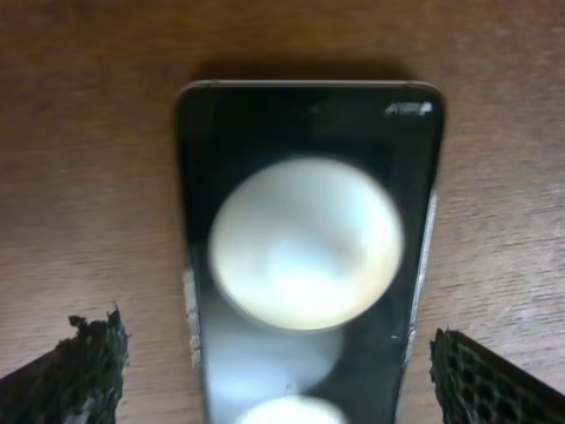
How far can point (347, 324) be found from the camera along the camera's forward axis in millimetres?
127

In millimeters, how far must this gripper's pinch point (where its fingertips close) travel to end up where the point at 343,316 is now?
35

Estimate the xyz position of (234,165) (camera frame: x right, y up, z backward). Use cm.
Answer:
(-1.3, 1.3, -10.7)

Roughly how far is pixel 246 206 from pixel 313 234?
2.1cm

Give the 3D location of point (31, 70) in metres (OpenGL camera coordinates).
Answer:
(-0.067, 0.038, -0.102)

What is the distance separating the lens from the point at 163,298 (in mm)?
128

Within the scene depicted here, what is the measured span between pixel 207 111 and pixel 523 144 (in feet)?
0.304

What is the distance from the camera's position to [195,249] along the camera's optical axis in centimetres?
11.7

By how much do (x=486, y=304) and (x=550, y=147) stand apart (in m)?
0.056

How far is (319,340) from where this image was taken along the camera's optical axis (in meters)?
0.130

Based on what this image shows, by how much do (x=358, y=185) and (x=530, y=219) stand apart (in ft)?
0.197

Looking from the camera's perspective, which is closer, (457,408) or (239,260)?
(457,408)

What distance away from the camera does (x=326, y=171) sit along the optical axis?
0.353ft

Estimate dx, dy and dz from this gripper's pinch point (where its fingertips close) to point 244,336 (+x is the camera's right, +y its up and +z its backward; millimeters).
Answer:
(-13, -8, -33)

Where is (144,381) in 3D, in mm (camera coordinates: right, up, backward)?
(-51, -62, -140)

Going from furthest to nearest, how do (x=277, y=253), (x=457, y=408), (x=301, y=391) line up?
(x=301, y=391)
(x=277, y=253)
(x=457, y=408)

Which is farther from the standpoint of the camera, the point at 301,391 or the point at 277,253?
the point at 301,391

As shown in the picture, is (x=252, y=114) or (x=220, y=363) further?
(x=220, y=363)

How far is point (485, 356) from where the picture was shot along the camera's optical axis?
0.078 meters

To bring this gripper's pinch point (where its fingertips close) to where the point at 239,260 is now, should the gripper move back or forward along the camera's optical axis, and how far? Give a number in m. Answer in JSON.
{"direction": "forward", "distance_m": 0.021}

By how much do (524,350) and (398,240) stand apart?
7.2cm

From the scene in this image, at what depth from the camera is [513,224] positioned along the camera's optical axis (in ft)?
0.399

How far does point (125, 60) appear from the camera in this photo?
10.2cm

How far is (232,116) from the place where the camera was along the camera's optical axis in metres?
0.103

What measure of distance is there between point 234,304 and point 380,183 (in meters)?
0.059

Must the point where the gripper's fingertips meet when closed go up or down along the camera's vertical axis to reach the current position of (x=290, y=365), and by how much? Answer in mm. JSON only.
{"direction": "down", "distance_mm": 20}

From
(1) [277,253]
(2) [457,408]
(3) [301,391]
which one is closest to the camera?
(2) [457,408]
